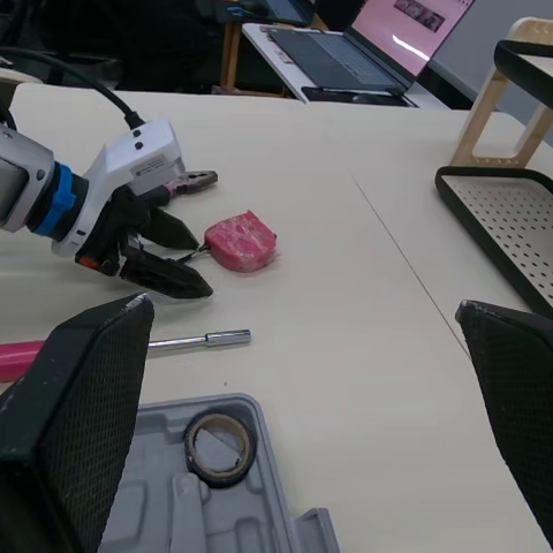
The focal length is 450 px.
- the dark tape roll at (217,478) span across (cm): 4.4
